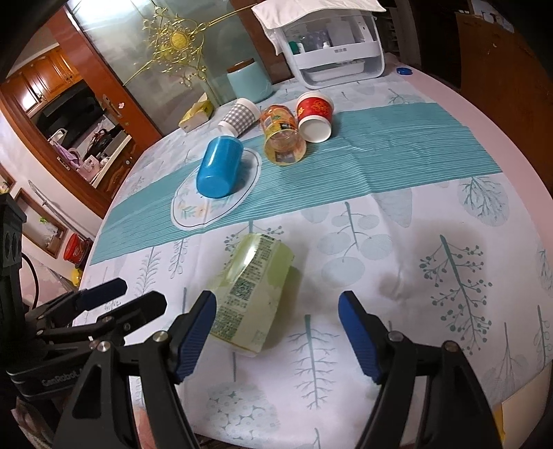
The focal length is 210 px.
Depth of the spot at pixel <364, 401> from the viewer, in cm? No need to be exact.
The spot at pixel <364, 401> sits about 13 cm away.

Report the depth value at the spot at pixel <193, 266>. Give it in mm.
About 283 mm from the camera.

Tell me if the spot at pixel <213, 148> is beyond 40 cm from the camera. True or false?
false

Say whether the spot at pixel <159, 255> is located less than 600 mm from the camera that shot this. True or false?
true

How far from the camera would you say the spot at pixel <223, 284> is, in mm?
Somewhere near 174 mm.

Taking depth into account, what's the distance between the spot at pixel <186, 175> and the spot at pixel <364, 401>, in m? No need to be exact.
approx 0.50 m

